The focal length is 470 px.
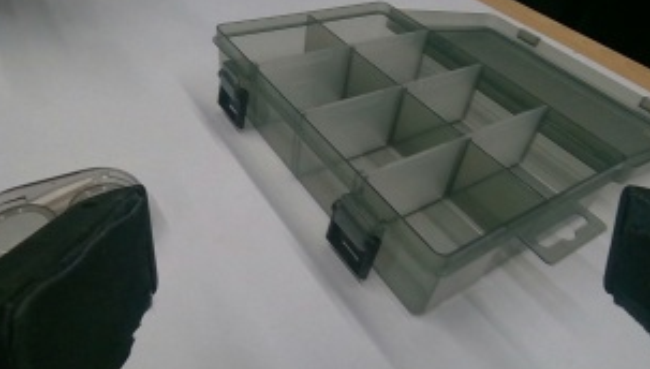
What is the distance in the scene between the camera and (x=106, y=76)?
296 mm

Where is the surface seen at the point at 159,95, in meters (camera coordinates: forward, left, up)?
(0.287, 0.101, 0.055)

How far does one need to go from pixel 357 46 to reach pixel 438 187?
0.10 metres

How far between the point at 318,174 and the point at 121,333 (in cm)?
15.0

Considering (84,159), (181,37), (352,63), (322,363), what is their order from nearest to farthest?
(322,363) < (84,159) < (352,63) < (181,37)

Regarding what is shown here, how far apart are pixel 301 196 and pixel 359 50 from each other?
0.334 feet

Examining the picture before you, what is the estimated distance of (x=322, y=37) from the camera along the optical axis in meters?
0.29

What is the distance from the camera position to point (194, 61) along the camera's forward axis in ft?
1.06

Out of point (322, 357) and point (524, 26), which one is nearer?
point (322, 357)

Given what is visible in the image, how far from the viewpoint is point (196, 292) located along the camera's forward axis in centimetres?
18.9

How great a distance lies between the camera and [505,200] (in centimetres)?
20.8

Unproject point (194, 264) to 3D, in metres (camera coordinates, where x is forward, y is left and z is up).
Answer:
(0.199, 0.055, -0.034)

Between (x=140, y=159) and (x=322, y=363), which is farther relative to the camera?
(x=140, y=159)

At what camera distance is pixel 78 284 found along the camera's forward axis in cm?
6.6

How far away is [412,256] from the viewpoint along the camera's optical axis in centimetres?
17.3

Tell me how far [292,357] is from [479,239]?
0.08m

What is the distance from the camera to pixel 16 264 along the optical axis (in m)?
0.06

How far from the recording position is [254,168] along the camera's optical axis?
24.7 cm

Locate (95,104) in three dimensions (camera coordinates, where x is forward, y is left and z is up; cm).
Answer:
(27.4, 13.4, 4.7)

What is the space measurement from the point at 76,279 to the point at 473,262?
0.15 meters

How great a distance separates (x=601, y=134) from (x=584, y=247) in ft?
0.35

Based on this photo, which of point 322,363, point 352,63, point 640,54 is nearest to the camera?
point 322,363

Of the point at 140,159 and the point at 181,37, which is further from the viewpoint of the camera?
the point at 181,37
